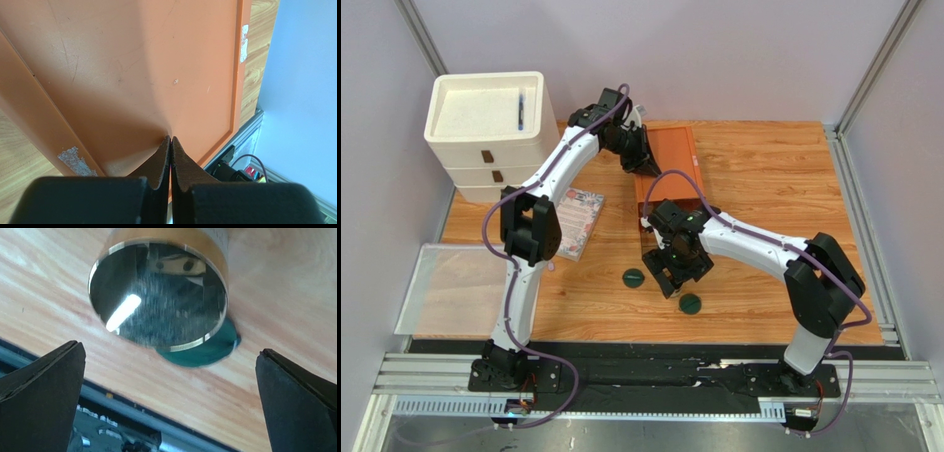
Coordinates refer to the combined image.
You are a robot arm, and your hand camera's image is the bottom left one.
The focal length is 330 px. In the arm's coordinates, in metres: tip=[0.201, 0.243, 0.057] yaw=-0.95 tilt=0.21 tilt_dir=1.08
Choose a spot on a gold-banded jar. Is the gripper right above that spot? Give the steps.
Gold-banded jar: at (158, 290)
Spot straight below the gripper: (169, 353)
Error right in the image: about -0.003 m
Error up in the image: about 0.035 m
Image right, in the arm's axes = (cos(yaw), sin(yaw)) = (cos(-0.95), sin(-0.95)) = (0.582, -0.813)
Image up, in the arm's axes = (-sin(yaw), cos(yaw)) = (0.813, 0.582)
Move = error right * image right + error up * image up = -0.003 * (0.582, -0.813) + 0.035 * (0.813, 0.582) = (0.027, 0.023) m
Goal = tip + move = (0.201, 0.243) + (0.027, 0.023) = (0.228, 0.266) m
Distance to move = sqrt(0.027^2 + 0.023^2) = 0.035 m
Lined up (within 0.02 m)? 0.035 >= 0.02, so no
